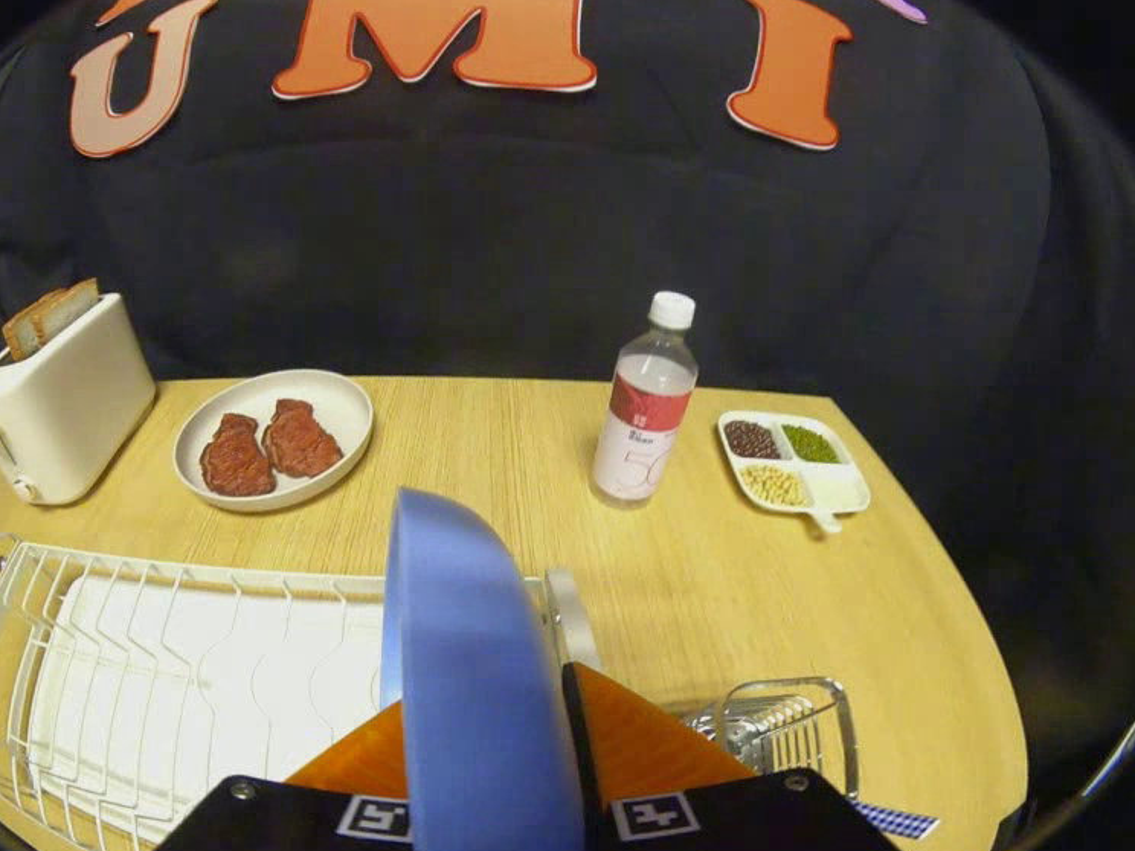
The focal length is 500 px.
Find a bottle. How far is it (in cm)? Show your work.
Position in the image: (653, 383)
Endpoints: (612, 387), (686, 408)
Size in the image = sqrt((686 - 612)^2 + (408 - 387)^2) = 77 px
True size ≈ 5.2 cm
Depth = focal length * true size / size in the image = 500 * 5.2 / 77 = 33.8 cm
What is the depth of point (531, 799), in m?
0.067
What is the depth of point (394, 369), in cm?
60.0
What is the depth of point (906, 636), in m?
0.291
